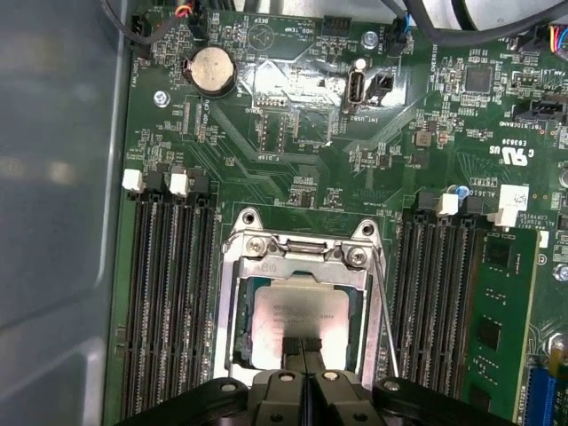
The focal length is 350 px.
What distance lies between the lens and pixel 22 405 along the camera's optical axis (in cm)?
12.3

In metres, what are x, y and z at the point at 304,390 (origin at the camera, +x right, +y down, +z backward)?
(0.007, 0.057, -0.114)

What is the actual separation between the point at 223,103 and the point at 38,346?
0.405 ft

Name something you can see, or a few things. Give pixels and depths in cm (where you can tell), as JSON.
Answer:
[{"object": "cpu cover", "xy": [302, 266], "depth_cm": 15.9}, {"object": "thin wire locking lever", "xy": [385, 307]}]

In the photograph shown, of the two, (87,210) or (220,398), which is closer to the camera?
(220,398)

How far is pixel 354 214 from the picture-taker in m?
0.165

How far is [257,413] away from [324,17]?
158 millimetres

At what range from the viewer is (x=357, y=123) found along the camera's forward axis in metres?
0.164

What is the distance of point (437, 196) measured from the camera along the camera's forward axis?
16.4 centimetres

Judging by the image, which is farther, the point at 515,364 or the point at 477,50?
the point at 477,50

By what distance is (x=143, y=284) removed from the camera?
0.546 ft

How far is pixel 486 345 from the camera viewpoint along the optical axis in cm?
14.7

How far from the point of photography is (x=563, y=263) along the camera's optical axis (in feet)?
0.532

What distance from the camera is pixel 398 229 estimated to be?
16.4 centimetres

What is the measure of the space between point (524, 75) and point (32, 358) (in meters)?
0.235

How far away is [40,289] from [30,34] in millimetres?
84

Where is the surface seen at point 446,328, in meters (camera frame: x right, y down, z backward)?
(0.076, 0.052, -0.161)
